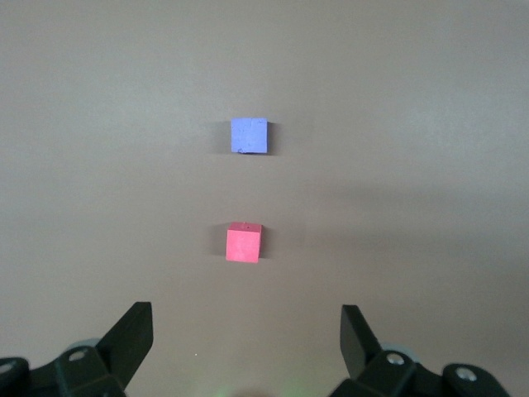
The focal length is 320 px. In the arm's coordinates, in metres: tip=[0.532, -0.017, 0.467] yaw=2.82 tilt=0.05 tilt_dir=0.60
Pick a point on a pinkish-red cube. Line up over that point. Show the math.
Pinkish-red cube: pixel (245, 242)
Going straight down, the gripper lands at: (269, 203)
Offset right in the image ≈ -0.044 m
Offset up in the image ≈ -0.065 m
Image right, in the arm's axes = (cos(yaw), sin(yaw)) = (cos(2.82), sin(2.82)) = (-0.949, 0.316)
Image up, in the arm's axes = (-sin(yaw), cos(yaw)) = (-0.316, -0.949)
Move = offset right · image right + offset up · image up = -0.044 · (-0.949, 0.316) + (-0.065) · (-0.316, -0.949) = (0.062, 0.048) m
Goal = tip + move = (0.532, -0.017) + (0.062, 0.048) = (0.594, 0.031) m
Length of the move = √(0.062² + 0.048²) = 0.078 m
Lined up already (within 0.02 m)? 0.078 ≥ 0.02, so no
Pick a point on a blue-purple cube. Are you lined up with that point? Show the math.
Blue-purple cube: pixel (250, 136)
Going straight down, the gripper lands at: (269, 203)
Offset right in the image ≈ -0.029 m
Offset up in the image ≈ 0.126 m
Image right, in the arm's axes = (cos(yaw), sin(yaw)) = (cos(2.82), sin(2.82)) = (-0.949, 0.316)
Image up, in the arm's axes = (-sin(yaw), cos(yaw)) = (-0.316, -0.949)
Move = offset right · image right + offset up · image up = -0.029 · (-0.949, 0.316) + 0.126 · (-0.316, -0.949) = (-0.012, -0.129) m
Goal = tip + move = (0.532, -0.017) + (-0.012, -0.129) = (0.520, -0.146) m
Length of the move = √((-0.012)² + (-0.129)²) = 0.130 m
Lined up (within 0.02 m)? 0.130 ≥ 0.02, so no
